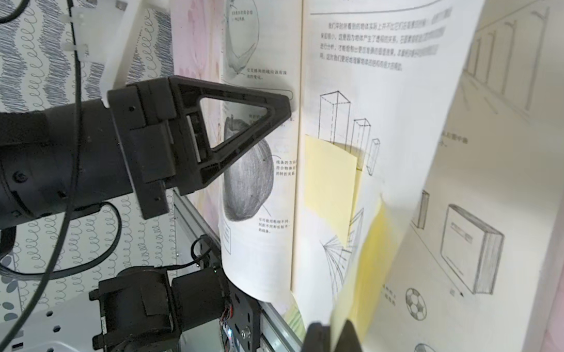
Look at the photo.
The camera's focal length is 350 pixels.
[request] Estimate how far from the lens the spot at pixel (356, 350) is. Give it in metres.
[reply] 0.082 m
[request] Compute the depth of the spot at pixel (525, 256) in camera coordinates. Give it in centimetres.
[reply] 13.4 cm
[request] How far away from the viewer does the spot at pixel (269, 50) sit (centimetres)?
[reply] 24.4 cm
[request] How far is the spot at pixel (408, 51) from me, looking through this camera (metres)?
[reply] 0.162 m
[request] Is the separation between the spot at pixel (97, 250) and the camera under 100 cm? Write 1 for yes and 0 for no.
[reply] 1
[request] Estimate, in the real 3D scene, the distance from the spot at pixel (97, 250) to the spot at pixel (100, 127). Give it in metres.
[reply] 0.586 m
